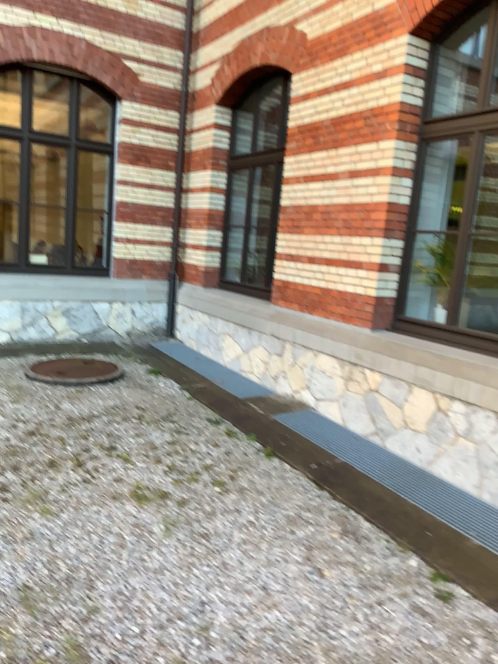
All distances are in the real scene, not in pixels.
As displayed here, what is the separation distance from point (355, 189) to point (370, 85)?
0.85 meters

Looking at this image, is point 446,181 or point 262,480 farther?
point 446,181

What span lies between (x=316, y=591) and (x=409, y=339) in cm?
233

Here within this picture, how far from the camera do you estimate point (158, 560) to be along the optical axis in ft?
8.77

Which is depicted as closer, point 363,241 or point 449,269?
point 449,269

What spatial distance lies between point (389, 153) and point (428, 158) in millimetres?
384

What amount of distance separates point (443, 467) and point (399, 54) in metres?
3.20

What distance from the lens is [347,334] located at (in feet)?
15.5

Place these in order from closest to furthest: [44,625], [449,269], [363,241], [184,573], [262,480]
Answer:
1. [44,625]
2. [184,573]
3. [262,480]
4. [449,269]
5. [363,241]

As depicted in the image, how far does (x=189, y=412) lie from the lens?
4.97 meters

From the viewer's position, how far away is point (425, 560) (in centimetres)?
287

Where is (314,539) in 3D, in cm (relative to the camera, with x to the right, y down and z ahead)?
(36, 118, 299)

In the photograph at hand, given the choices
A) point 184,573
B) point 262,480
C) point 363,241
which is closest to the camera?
point 184,573

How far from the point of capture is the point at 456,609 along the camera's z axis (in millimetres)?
2500

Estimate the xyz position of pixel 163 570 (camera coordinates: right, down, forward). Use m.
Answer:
(-0.40, 1.17, 2.60)

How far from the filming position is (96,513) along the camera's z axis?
10.0 ft

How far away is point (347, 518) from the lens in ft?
10.7

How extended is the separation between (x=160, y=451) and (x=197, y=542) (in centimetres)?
121

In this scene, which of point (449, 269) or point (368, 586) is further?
point (449, 269)

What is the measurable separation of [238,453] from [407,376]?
4.68 feet

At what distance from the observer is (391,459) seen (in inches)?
161

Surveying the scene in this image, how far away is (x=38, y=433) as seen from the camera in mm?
4066

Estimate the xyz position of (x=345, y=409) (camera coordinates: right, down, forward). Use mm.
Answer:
(844, 741, 4738)
